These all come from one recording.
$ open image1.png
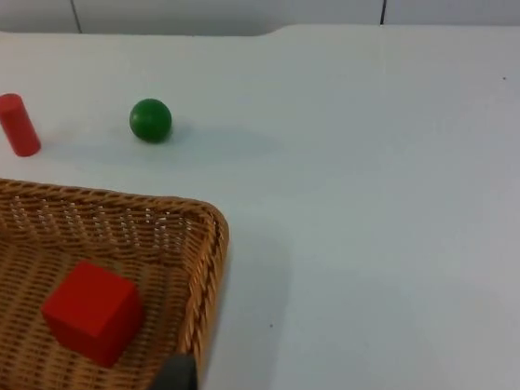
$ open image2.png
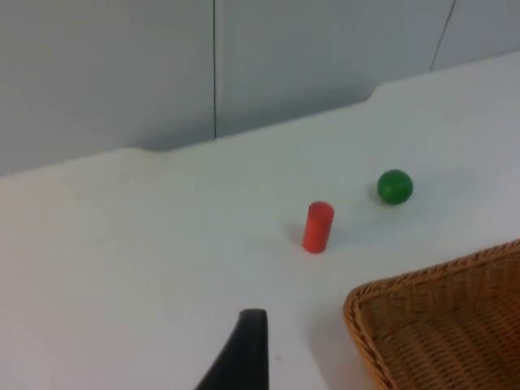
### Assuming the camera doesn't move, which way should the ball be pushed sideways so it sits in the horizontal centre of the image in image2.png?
left

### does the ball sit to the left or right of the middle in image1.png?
left

